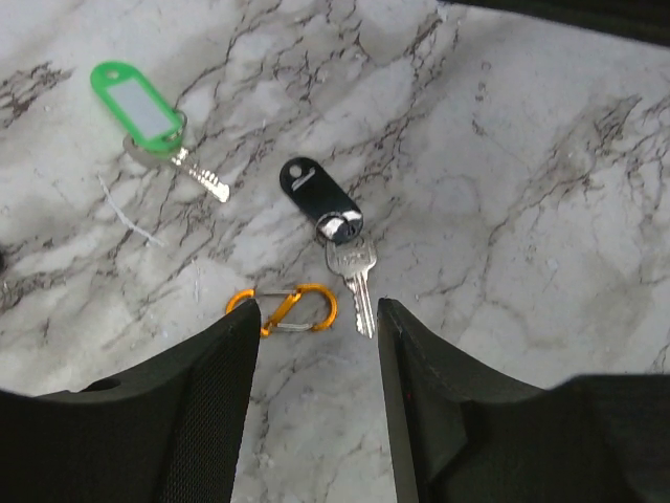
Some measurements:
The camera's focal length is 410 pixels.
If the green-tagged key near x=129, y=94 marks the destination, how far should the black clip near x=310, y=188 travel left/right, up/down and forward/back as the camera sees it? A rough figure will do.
3 inches left, 2 inches up, 1 inch back

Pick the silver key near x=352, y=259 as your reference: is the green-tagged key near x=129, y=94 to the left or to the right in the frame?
left

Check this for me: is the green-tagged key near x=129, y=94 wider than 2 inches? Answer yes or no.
no

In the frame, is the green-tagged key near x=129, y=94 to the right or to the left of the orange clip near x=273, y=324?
left

